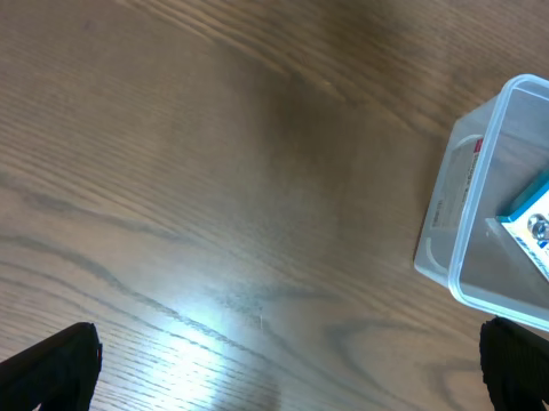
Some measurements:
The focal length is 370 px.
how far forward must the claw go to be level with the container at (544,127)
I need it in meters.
Around 0.295 meters forward.
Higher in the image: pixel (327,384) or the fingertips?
The fingertips are higher in the image.
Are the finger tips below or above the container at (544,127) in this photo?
In the photo, the finger tips are below the container at (544,127).
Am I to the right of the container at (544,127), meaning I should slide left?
no
